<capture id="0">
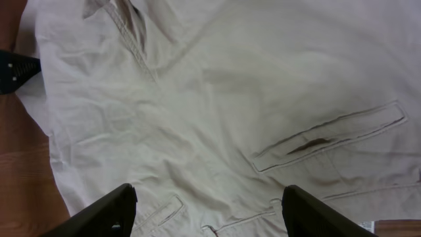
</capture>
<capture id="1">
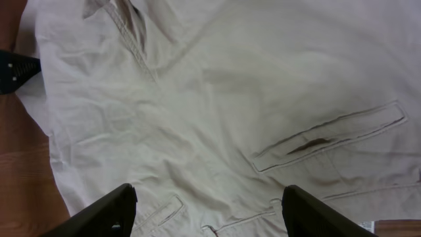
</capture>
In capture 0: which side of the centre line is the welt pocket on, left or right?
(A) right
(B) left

A

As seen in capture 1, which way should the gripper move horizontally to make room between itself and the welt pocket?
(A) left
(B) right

A

